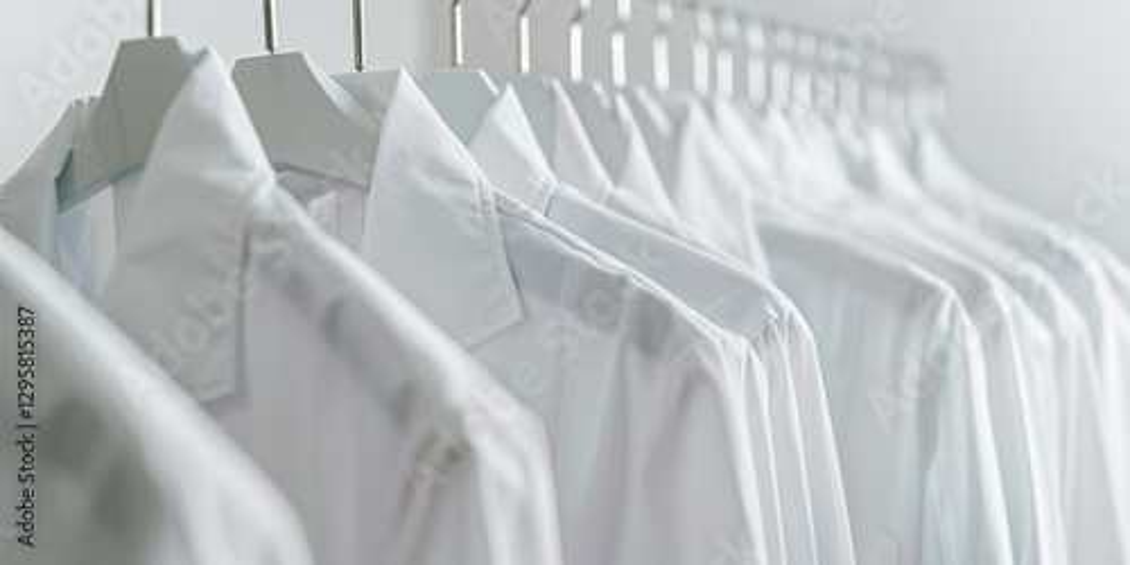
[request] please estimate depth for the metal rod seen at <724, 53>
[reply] Estimated at 1.709 m.
